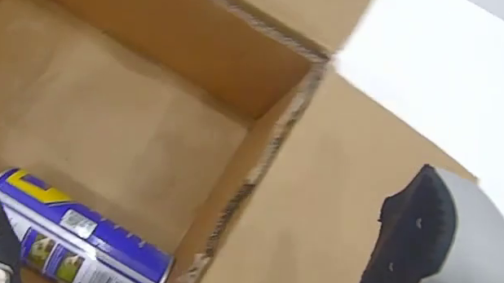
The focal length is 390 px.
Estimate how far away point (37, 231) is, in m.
0.30
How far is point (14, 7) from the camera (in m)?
0.39
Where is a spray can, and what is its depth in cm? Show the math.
Location: (77, 249)
Edge pixels: (33, 269), (74, 201)
Span in pixels = sqrt((74 - 33)**2 + (269 - 201)**2) = 79 px
True span ~ 6.0 cm
Distance from the camera = focal length * true span / span in pixels = 390 * 6.0 / 79 = 29.6 cm
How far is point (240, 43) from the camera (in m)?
0.27
